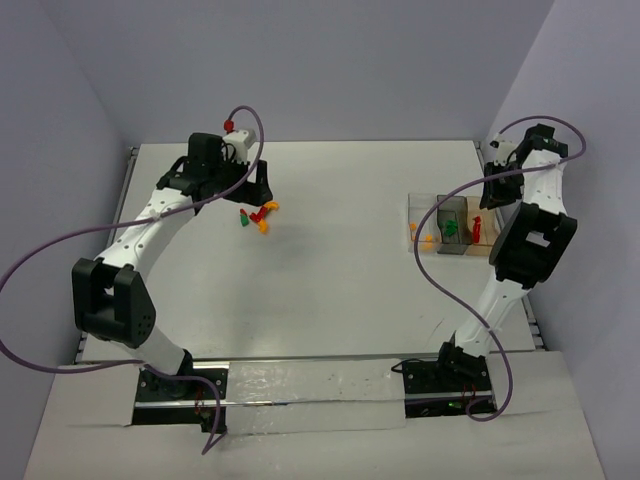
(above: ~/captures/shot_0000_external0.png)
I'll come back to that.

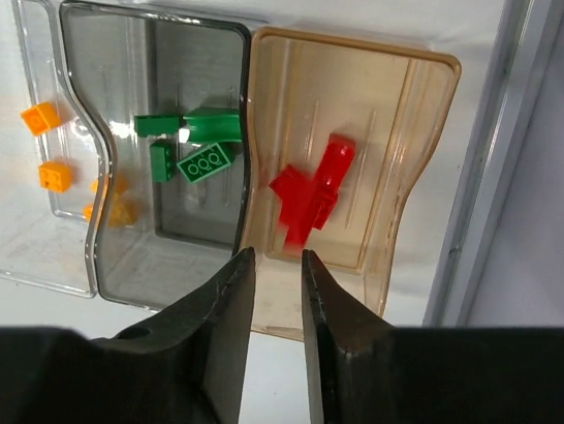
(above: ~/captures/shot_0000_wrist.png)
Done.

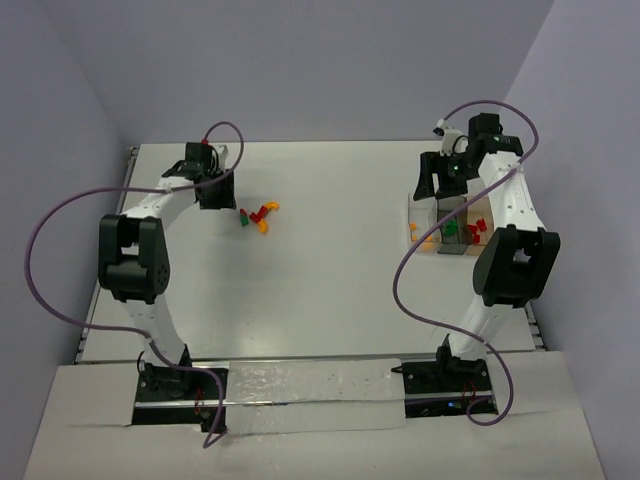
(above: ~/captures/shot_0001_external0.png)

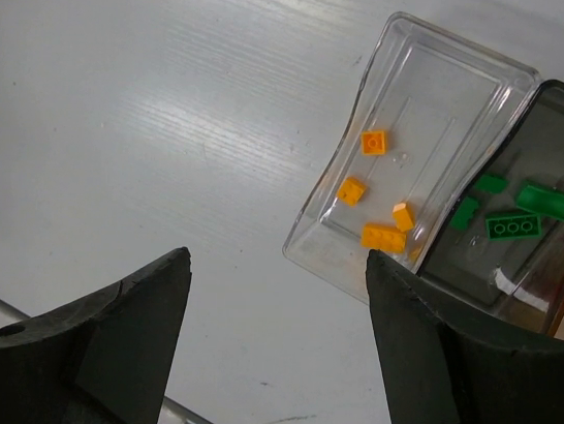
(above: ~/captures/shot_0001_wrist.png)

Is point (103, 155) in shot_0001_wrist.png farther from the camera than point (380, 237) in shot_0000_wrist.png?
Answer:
Yes.
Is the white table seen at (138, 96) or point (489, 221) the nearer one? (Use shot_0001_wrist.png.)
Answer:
point (489, 221)
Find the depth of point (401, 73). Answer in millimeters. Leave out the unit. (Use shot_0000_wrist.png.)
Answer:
211
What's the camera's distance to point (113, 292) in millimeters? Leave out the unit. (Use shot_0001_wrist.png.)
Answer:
102
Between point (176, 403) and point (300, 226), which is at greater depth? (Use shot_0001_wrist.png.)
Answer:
point (176, 403)
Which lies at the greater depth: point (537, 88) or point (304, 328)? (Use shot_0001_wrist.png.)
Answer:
point (304, 328)
